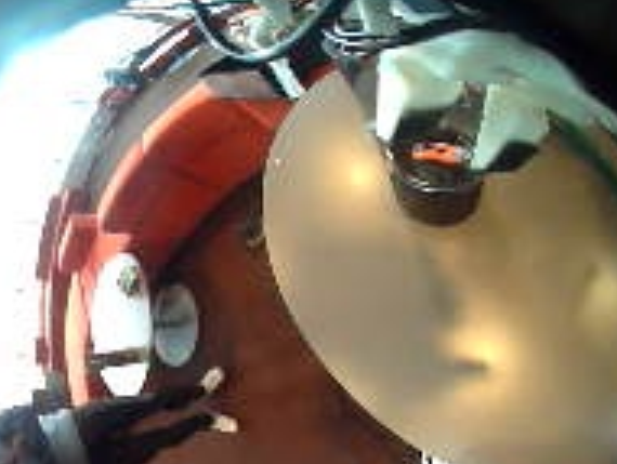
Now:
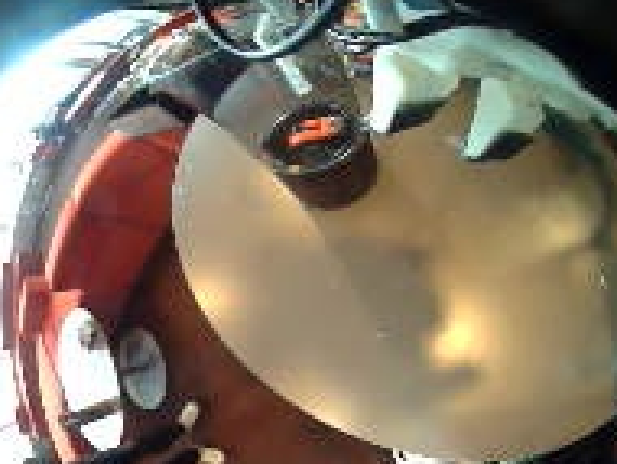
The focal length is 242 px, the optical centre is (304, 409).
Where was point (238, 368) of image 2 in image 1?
[272, 345]
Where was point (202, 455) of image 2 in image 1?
[216, 422]
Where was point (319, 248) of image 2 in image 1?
[407, 252]
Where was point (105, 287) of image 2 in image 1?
[155, 238]
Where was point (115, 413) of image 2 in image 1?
[140, 363]
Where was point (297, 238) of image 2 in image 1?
[384, 236]
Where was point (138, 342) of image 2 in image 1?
[174, 298]
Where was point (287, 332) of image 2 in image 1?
[357, 323]
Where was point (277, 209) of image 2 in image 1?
[372, 205]
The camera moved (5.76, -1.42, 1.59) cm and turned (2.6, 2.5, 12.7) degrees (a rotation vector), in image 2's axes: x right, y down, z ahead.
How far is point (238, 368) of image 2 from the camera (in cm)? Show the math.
In image 1: (272, 345)
Lens distortion: small
Corrected for the turn = (272, 345) rotated by (-2.6, -2.5, -12.7) degrees = (250, 366)
Disparity in x = 250 - 238 = 12 px
Pixels from centre = 250 - 304 = -54 px
Depth = (focal length * move right - pixels from centre * move ahead) / disparity = (242 * 5.76 - (-54) * 1.59) / 12 = (1393.92 - (-85.86)) / 12 = 1479.78 / 12 = 123.3 cm
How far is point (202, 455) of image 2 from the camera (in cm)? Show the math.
In image 1: (216, 422)
Lens distortion: small
Corrected for the turn = (216, 422) rotated by (-2.6, -2.5, -12.7) degrees = (210, 454)
Disparity in x = 210 - 202 = 8 px, too small to triangulate
Depth ~ 143.4 cm
